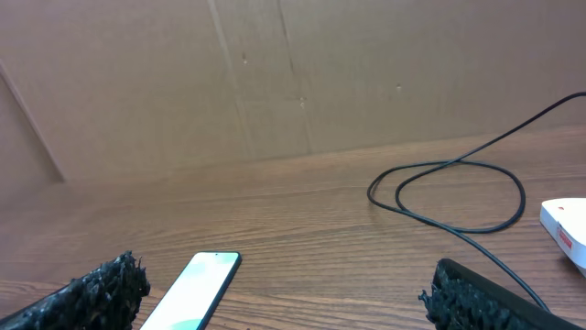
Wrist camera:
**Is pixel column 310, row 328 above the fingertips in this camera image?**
no

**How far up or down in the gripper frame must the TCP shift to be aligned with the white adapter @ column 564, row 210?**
down: 3.8 inches

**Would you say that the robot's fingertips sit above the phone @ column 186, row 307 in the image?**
yes

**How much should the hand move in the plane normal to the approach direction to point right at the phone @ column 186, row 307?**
left: 4.7 inches / down: 8.6 inches

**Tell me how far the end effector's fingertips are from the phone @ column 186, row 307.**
roughly 11.8 inches

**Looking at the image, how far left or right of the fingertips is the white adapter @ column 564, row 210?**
right: 10.9 inches

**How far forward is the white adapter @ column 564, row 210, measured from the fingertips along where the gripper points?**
roughly 7.2 inches

